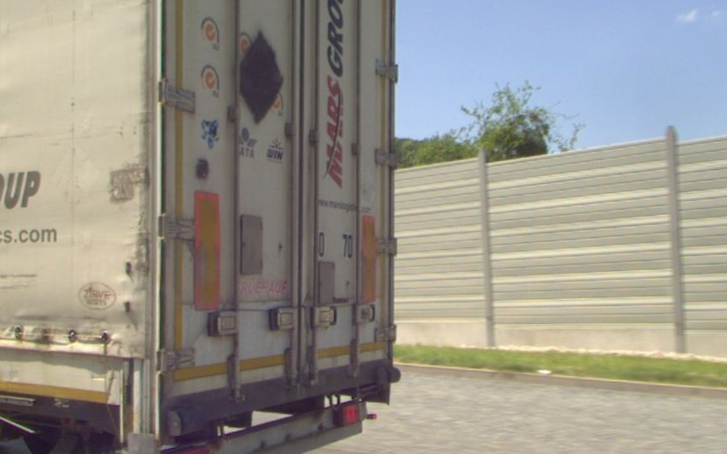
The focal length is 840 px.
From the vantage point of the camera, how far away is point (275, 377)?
395 cm

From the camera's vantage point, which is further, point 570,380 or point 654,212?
point 654,212

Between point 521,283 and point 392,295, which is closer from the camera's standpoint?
point 392,295

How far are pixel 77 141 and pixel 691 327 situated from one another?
47.3ft

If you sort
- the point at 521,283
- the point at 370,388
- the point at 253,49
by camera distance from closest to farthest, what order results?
the point at 253,49
the point at 370,388
the point at 521,283

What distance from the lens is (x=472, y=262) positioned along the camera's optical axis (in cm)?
1899

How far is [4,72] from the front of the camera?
427cm

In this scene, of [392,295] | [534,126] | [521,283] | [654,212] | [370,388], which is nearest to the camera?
[370,388]

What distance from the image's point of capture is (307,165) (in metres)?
4.23

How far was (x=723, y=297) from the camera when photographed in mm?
15841

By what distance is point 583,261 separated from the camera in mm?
17455

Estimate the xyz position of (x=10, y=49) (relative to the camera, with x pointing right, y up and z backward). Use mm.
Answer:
(-1838, 888, -4272)

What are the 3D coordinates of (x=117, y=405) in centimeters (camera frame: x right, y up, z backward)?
(-117, -81, -384)

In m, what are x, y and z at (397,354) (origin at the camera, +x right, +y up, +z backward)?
(0.21, -0.78, -5.32)

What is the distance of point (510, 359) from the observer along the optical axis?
1487 centimetres

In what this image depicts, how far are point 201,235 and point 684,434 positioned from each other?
6.60 m

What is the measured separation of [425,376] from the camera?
5.60m

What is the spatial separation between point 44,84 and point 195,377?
66.0 inches

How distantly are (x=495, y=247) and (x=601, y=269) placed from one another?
2394 millimetres

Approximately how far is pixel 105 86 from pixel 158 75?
32cm

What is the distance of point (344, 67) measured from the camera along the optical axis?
4637 millimetres

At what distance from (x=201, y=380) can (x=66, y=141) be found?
1.37 m
